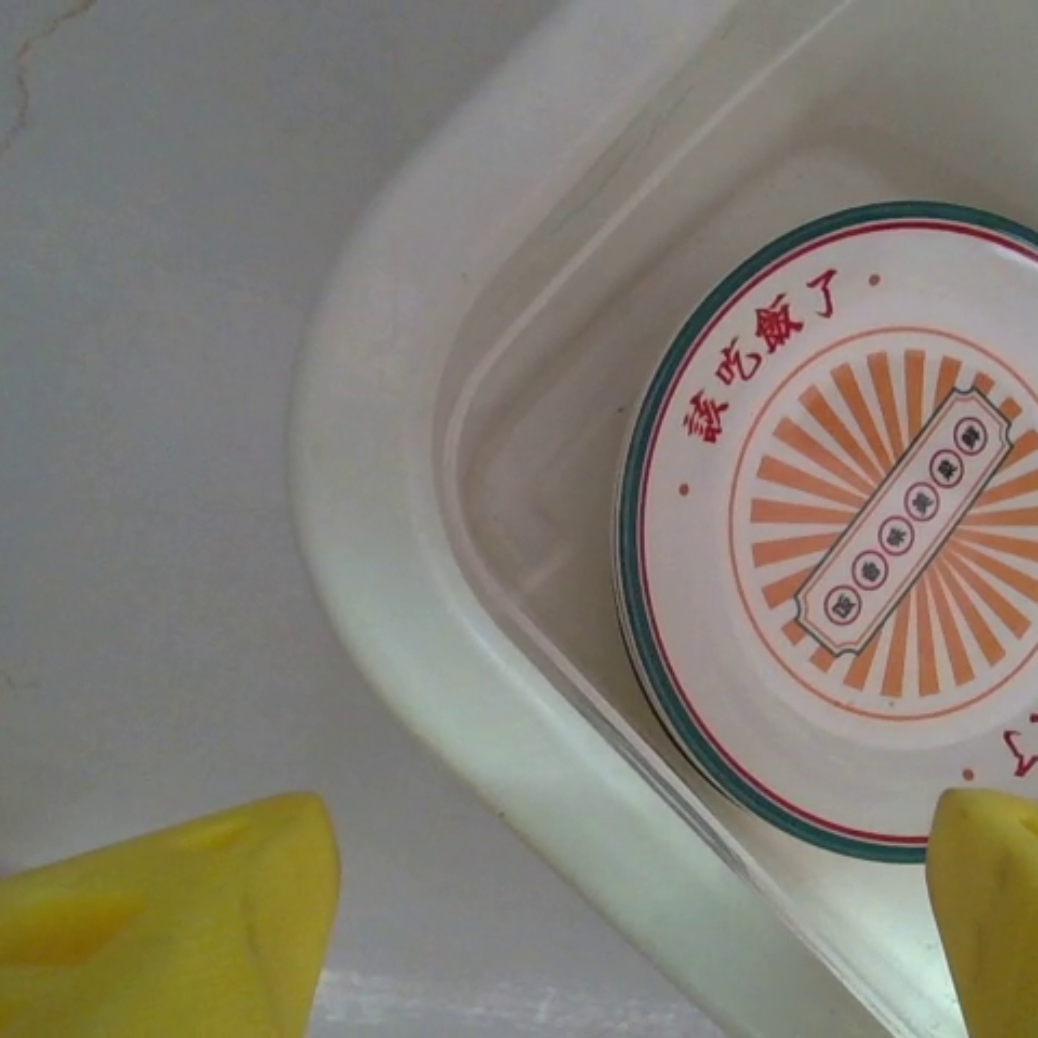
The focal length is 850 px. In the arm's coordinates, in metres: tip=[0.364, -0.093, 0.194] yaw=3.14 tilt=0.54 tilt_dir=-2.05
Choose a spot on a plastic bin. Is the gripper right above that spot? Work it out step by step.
Plastic bin: at (390, 584)
Going straight down, the gripper lands at: (631, 834)
Offset right in the picture ≈ -0.026 m
Offset up in the picture ≈ 0.028 m
Picture right, in the arm's axes = (cos(yaw), sin(yaw)) = (cos(3.14), sin(3.14)) = (-1.000, 0.002)
Picture up, in the arm's axes = (-sin(yaw), cos(yaw)) = (-0.002, -1.000)
Move = offset right · picture right + offset up · picture up = -0.026 · (-1.000, 0.002) + 0.028 · (-0.002, -1.000) = (0.026, -0.028) m
Target = tip + move = (0.364, -0.093) + (0.026, -0.028) = (0.390, -0.121) m
Distance to move = √(0.026² + (-0.028)²) = 0.038 m
Lined up (within 0.02 m)? 0.038 ≥ 0.02, so no
